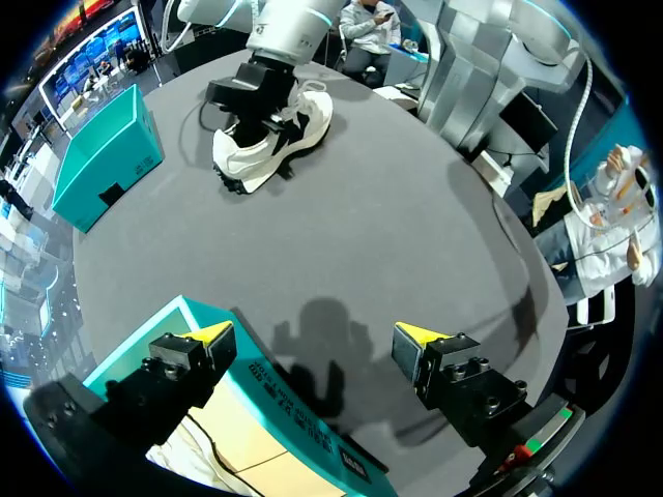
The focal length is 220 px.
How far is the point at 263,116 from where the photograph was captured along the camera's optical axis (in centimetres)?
26.3

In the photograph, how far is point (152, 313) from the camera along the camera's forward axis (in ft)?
0.882

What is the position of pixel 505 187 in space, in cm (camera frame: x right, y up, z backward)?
(83.8, 27.8, -73.2)

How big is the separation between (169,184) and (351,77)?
1561 mm

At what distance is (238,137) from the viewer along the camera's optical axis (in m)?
0.294

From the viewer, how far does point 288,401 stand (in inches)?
7.88

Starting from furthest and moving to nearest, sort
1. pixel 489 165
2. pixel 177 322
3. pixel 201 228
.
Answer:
pixel 489 165, pixel 201 228, pixel 177 322

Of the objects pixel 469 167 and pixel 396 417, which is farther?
pixel 469 167

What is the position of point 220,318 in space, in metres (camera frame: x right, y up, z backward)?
(-0.118, -0.080, -0.219)

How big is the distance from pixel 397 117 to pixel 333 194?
12.74 inches

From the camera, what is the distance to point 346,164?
0.399 m

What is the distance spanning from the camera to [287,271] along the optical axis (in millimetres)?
316

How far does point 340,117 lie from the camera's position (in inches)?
17.99

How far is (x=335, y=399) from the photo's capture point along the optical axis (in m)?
0.251

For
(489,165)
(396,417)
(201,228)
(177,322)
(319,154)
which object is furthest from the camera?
(489,165)

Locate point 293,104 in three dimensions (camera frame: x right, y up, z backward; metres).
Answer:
(-0.050, 0.233, -0.298)

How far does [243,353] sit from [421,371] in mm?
190

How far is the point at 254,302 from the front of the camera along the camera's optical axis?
295mm

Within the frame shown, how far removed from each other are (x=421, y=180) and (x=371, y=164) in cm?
10.8

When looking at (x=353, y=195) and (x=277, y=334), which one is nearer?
(x=277, y=334)

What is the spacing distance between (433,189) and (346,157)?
0.614 ft

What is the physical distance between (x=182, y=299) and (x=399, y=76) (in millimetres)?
1480
